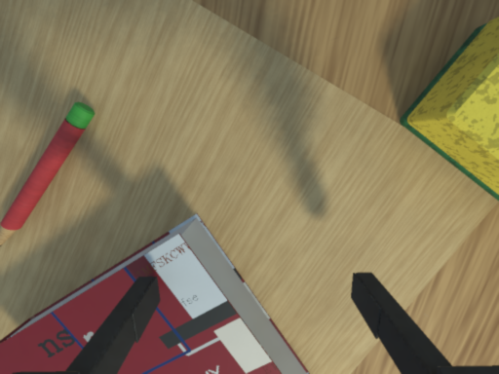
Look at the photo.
- In which lateral direction, left or right, does the pen sit relative to the gripper?
- Left
- Which way should you move, and how far in each direction, so you point directly at the spot at column 196, row 98? Round it.
- Left: 0.03 meters; up: 0.09 meters
- I need to center on the spot at column 465, row 267. Shift left or right?
- Right
- Before approaching the spot at column 244, row 1, how far must I move horizontally and vertically to be lined up? Round it.
- Left: 0.01 meters; up: 0.14 meters
- What forward distance along the gripper's axis separates the fingertips from the pen? Round it.
- 0.03 meters
